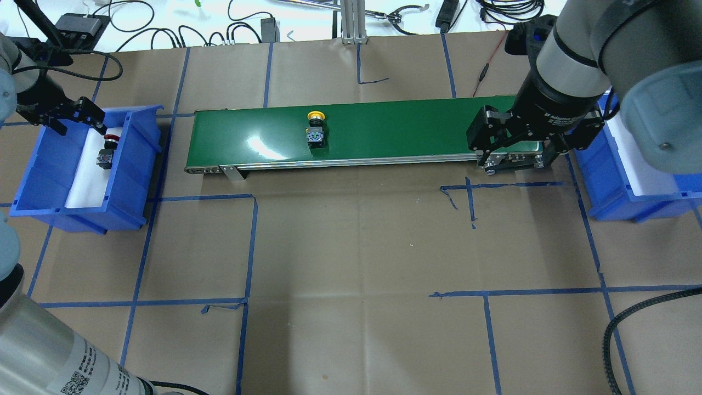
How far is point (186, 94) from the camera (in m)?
1.04
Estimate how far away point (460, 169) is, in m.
0.90
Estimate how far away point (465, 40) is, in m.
1.05
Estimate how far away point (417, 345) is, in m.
0.74
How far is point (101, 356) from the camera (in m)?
0.41
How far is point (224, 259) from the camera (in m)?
0.83
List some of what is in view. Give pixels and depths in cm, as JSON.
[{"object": "aluminium frame post", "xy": [353, 13], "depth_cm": 97.8}]
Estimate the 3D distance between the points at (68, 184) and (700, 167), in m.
1.09
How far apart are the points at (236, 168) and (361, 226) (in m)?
0.31
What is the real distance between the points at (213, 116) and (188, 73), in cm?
25.1
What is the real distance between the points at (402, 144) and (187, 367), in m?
0.63
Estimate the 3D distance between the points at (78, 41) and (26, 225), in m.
0.66
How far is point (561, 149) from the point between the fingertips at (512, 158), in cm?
6.5
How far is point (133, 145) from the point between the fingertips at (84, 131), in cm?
10.6
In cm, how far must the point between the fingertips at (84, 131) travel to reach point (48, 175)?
12.5
